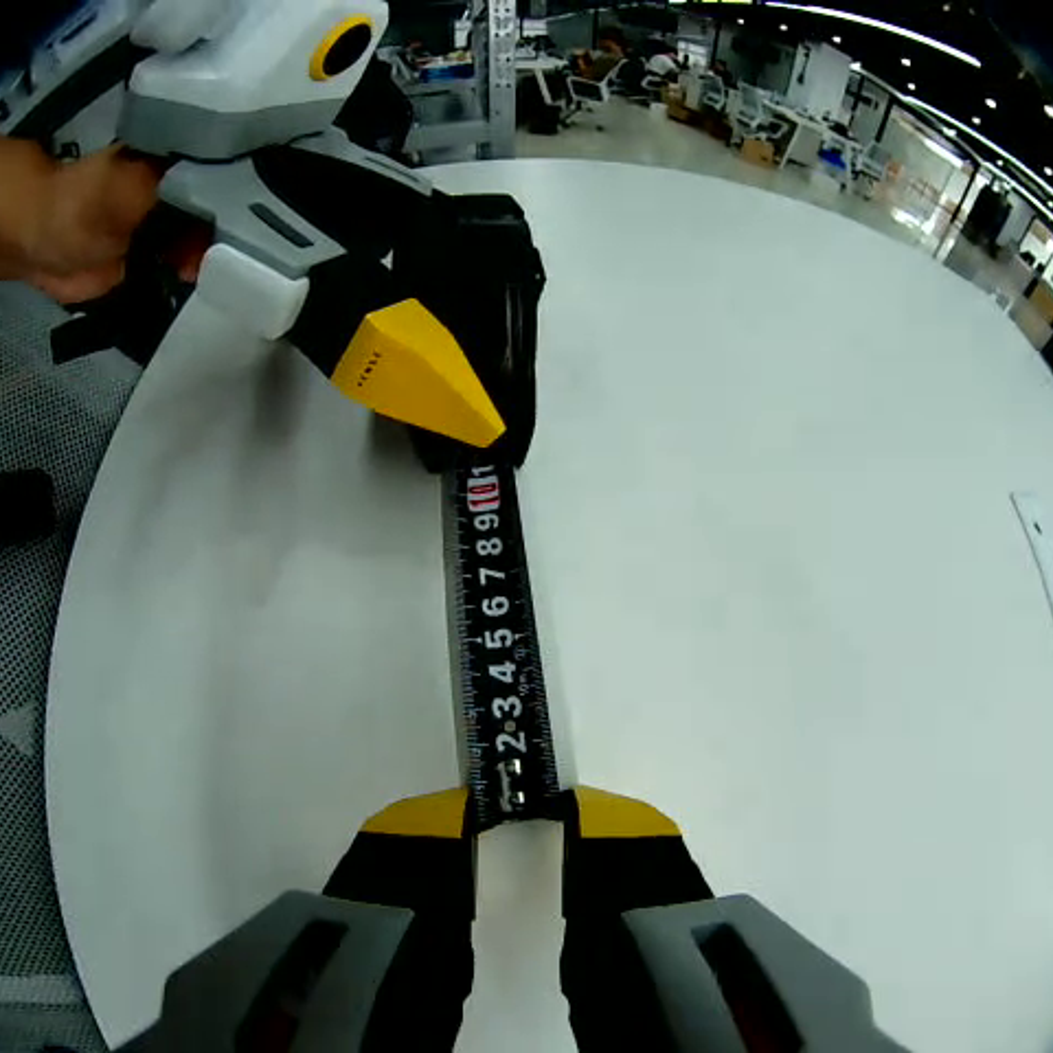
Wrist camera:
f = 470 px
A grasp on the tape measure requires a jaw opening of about two centimetres.
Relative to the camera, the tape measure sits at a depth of eleven centimetres.
